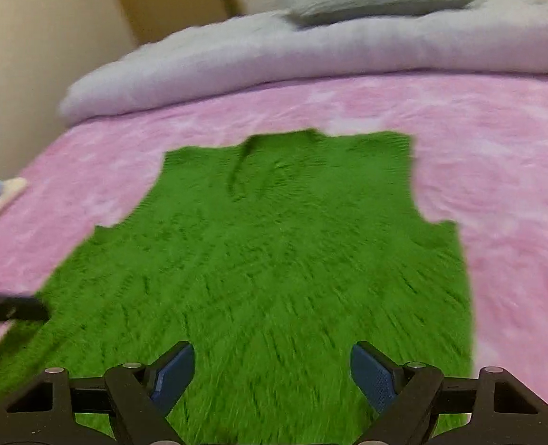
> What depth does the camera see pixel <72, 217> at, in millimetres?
504
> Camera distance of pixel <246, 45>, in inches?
25.7
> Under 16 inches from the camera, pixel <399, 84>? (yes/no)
No
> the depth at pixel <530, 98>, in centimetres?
39.5
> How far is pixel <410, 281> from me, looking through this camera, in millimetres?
226
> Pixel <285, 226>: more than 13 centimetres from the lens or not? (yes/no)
Yes
